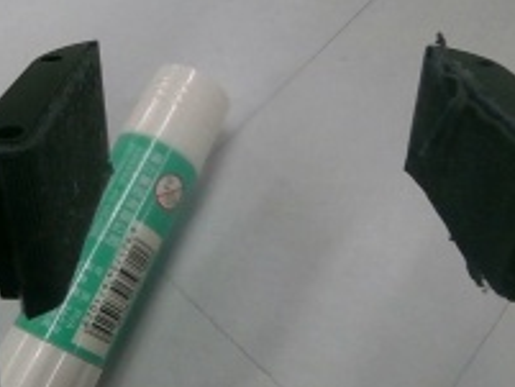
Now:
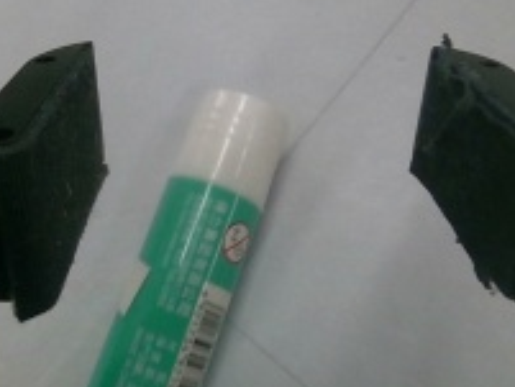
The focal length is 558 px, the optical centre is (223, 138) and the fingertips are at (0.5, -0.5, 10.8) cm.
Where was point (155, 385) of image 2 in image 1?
[78, 303]
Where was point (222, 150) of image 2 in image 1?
[168, 115]
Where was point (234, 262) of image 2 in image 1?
[166, 209]
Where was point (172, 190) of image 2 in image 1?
[118, 144]
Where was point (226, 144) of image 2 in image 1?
[172, 110]
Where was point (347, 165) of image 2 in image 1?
[286, 146]
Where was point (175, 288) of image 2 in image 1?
[108, 222]
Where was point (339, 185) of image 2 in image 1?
[277, 163]
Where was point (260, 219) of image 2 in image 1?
[198, 182]
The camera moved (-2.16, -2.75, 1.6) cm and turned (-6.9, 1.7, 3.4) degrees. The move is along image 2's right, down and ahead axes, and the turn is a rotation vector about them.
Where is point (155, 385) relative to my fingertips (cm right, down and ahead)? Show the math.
Same point in image 1: (78, 303)
Lens distortion: small
With the camera's turn undone = (78, 303) rotated by (6.9, -1.7, -3.4) degrees = (72, 242)
Shift in y = 242 - 385 = -143 px
Pixels from centre = 242 - 138 = 104 px
Depth = (focal length * move down - pixels from centre * move ahead) / shift = (558 * (-2.75) - 104 * 1.6) / (-143) = (-1534.5 - 166.4) / (-143) = -1700.9 / (-143) = 11.9 cm
Right of the camera = (x - centre x) * depth / focal length = (155 - 223) * 11.9 / 558 = -1.5 cm
Down from the camera = (y - centre y) * depth / focal length = (385 - 138) * 11.9 / 558 = 5.3 cm
Offset = (right, down, depth) - fingertips = (-1.5, 5.3, 11.9) - (0.5, -0.5, 10.8) = (-2.0, 5.8, 1.1) cm
Between the fingers? no
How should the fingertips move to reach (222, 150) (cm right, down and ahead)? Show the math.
Same point in image 1: (168, 115)
Lens distortion: small
With the camera's turn undone = (168, 115) rotated by (6.9, -1.7, -3.4) degrees = (147, 51)
Shift in y = 51 - 150 = -99 px
Pixels from centre = 51 - 138 = -87 px
Depth = (focal length * move down - pixels from centre * move ahead) / shift = (558 * (-2.75) - (-87) * 1.6) / (-99) = (-1534.5 - (-139.2)) / (-99) = -1395.3 / (-99) = 14.1 cm
Right of the camera = (x - centre x) * depth / focal length = (222 - 223) * 14.1 / 558 = 0.0 cm
Down from the camera = (y - centre y) * depth / focal length = (150 - 138) * 14.1 / 558 = 0.3 cm
Offset = (right, down, depth) - fingertips = (0.0, 0.3, 14.1) - (0.5, -0.5, 10.8) = (-0.5, 0.8, 3.3) cm
Between the fingers? no
